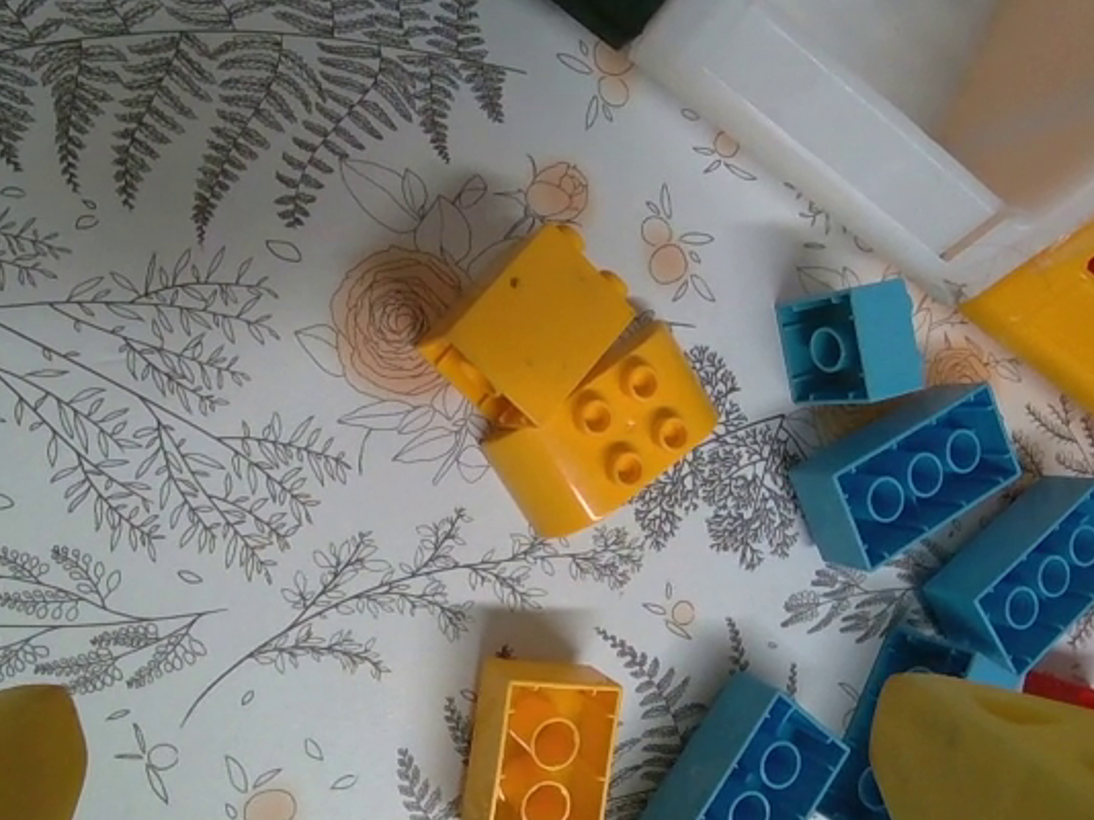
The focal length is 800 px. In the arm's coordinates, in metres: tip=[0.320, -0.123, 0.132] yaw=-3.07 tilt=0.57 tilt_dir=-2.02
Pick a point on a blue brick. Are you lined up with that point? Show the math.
Blue brick: at (726, 812)
Spot straight below the gripper: (334, 576)
Offset right in the picture ≈ 0.102 m
Offset up in the picture ≈ -0.066 m
Picture right, in the arm's axes = (cos(yaw), sin(yaw)) = (cos(-3.07), sin(-3.07)) = (-0.997, -0.072)
Picture up, in the arm's axes = (-sin(yaw), cos(yaw)) = (0.072, -0.997)
Move = offset right · picture right + offset up · picture up = 0.102 · (-0.997, -0.072) + (-0.066) · (0.072, -0.997) = (-0.106, 0.058) m
Goal = tip + move = (0.320, -0.123) + (-0.106, 0.058) = (0.214, -0.065) m
Length of the move = √((-0.106)² + 0.058²) = 0.121 m
Lined up (within 0.02 m)? 0.121 ≥ 0.02, so no
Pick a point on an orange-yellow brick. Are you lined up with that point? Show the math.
Orange-yellow brick: at (644, 411)
Spot straight below the gripper: (334, 576)
Offset right in the picture ≈ 0.078 m
Offset up in the picture ≈ 0.042 m
Picture right, in the arm's axes = (cos(yaw), sin(yaw)) = (cos(-3.07), sin(-3.07)) = (-0.997, -0.072)
Picture up, in the arm's axes = (-sin(yaw), cos(yaw)) = (0.072, -0.997)
Move = offset right · picture right + offset up · picture up = 0.078 · (-0.997, -0.072) + 0.042 · (0.072, -0.997) = (-0.075, -0.047) m
Goal = tip + move = (0.320, -0.123) + (-0.075, -0.047) = (0.245, -0.170) m
Length of the move = √((-0.075)² + (-0.047)²) = 0.089 m
Lined up (within 0.02 m)? 0.089 ≥ 0.02, so no
